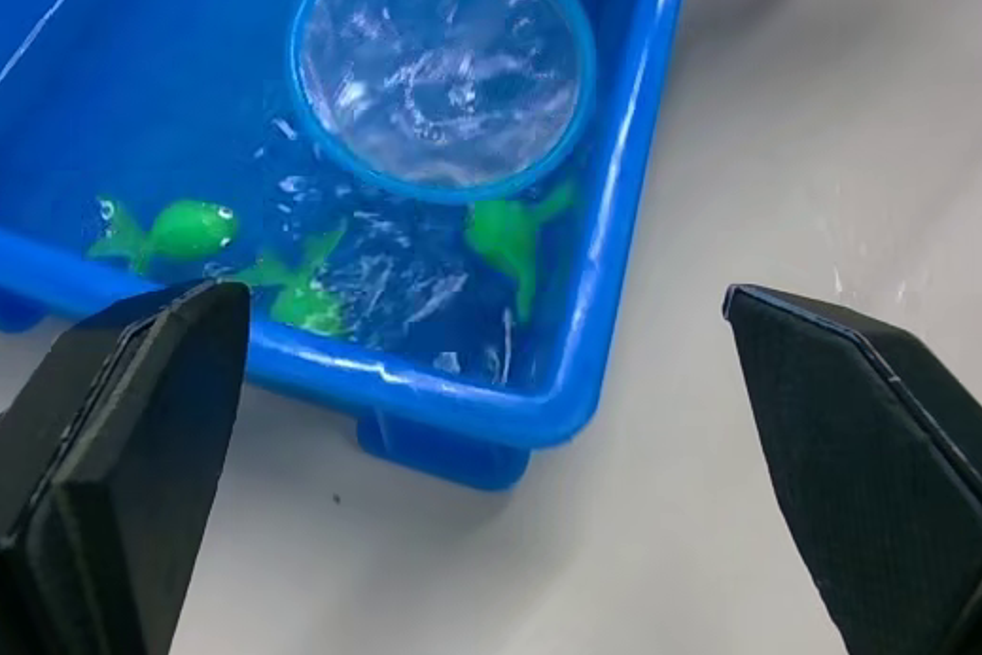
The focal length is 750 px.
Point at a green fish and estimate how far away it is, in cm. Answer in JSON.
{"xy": [192, 231], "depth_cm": 19.7}
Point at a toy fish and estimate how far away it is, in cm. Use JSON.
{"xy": [305, 303], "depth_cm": 19.6}
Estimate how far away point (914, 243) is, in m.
0.237
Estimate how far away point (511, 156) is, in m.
0.183
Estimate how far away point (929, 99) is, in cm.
26.3
